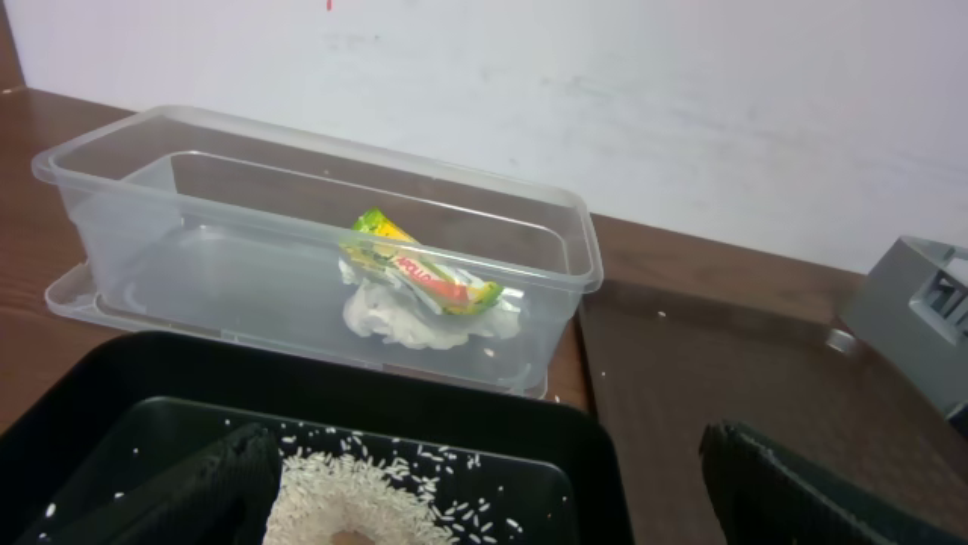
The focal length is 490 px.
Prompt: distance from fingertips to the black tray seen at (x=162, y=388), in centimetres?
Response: 24.9 cm.

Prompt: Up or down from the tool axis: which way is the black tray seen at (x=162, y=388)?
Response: Down.

